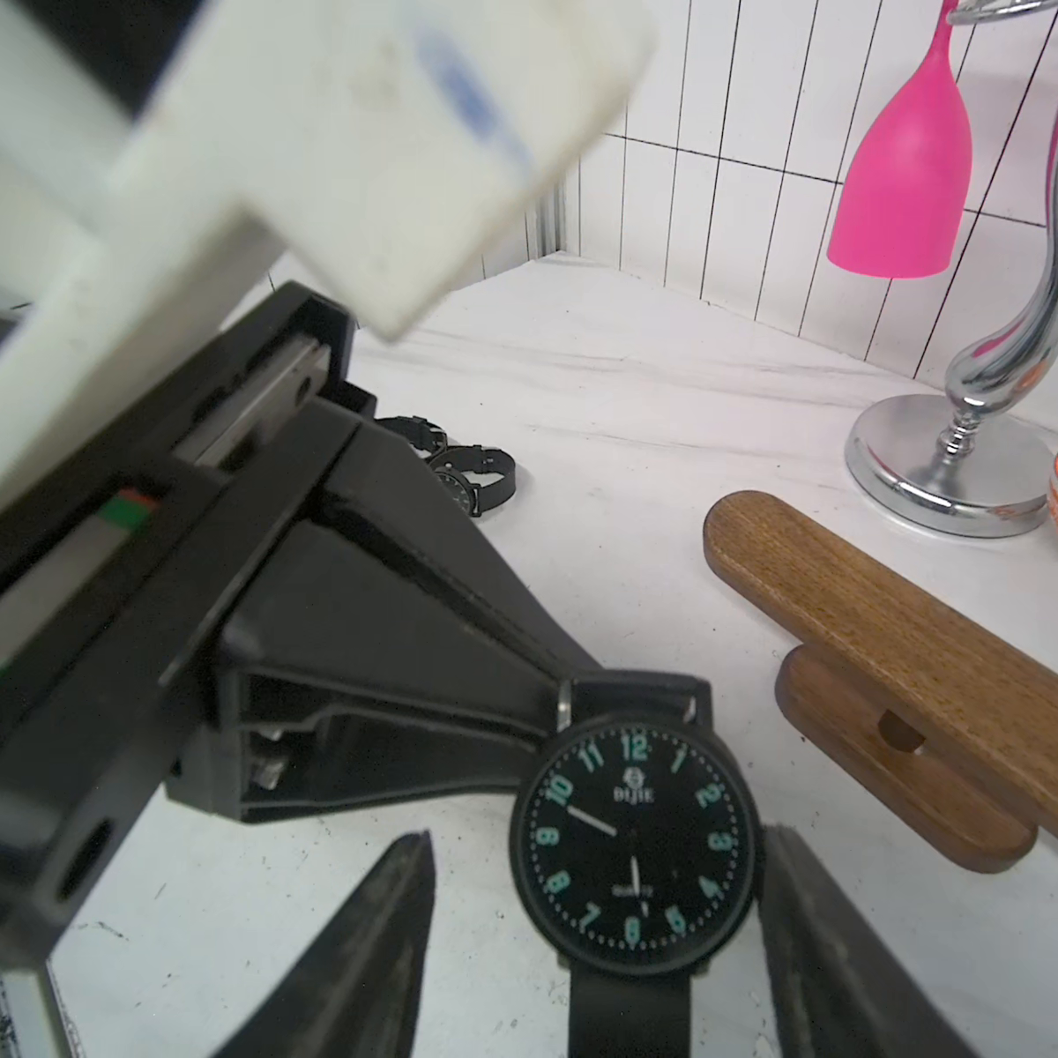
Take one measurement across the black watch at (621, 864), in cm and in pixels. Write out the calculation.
Actual size: about 3.6 cm
Endpoints: (510, 864), (760, 864)
Apparent size = 760 - 510 = 250 px
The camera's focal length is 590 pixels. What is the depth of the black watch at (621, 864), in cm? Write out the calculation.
Depth = focal length * actual size / apparent size = 590 * 3.6 / 250 = 8.5 cm
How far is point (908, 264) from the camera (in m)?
0.408
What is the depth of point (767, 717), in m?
0.327
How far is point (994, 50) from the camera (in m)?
0.458
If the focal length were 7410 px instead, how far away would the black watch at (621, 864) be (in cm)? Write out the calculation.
Depth = focal length * actual size / apparent size = 7410 * 3.6 / 250 = 106.7 cm
